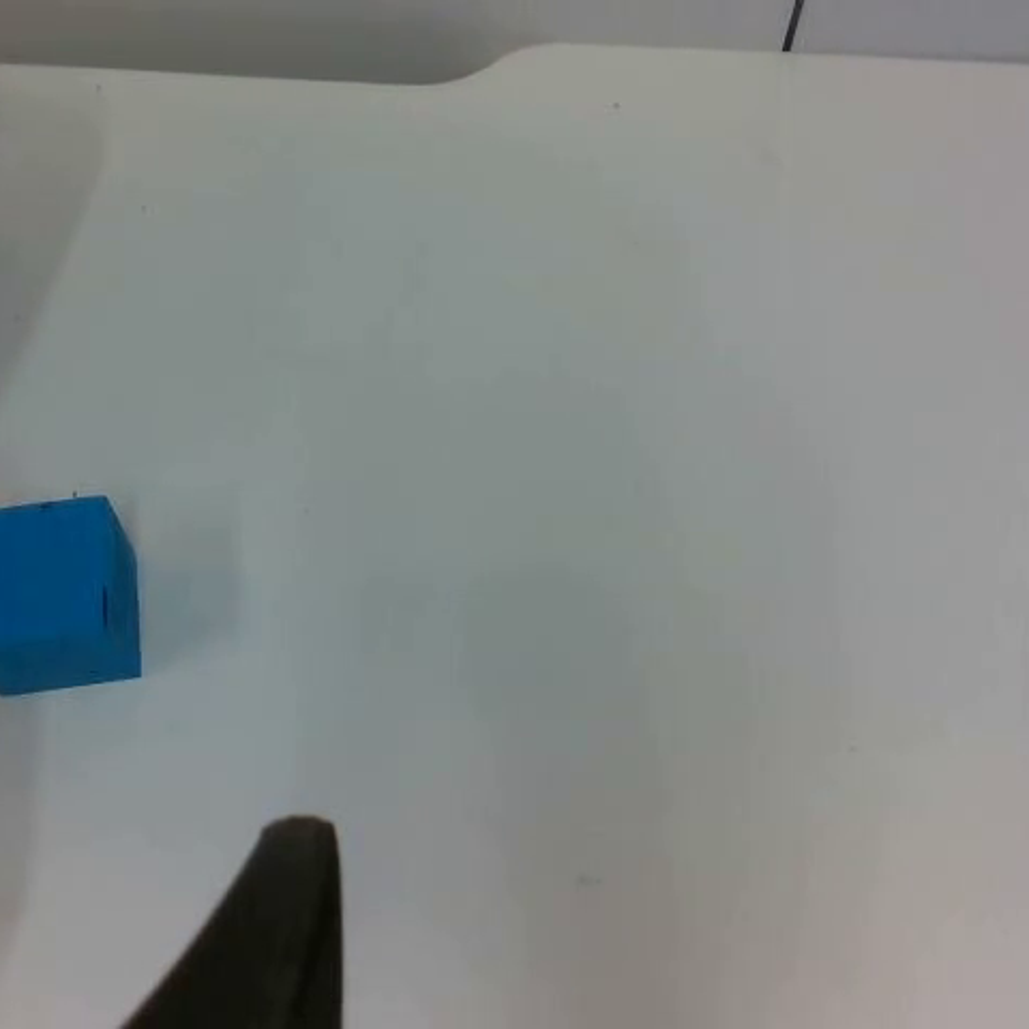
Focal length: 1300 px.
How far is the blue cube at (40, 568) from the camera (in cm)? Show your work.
Real size ≈ 6.7 cm
Endpoints: (33, 503), (55, 689)
Size in the image = √((55 − 33)² + (689 − 503)²) = 187 px
Distance = focal length × real size / size in the image = 1300 × 6.7 / 187 = 46.6 cm
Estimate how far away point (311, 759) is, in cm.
45.4
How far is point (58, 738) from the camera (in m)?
0.462
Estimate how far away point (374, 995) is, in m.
0.419
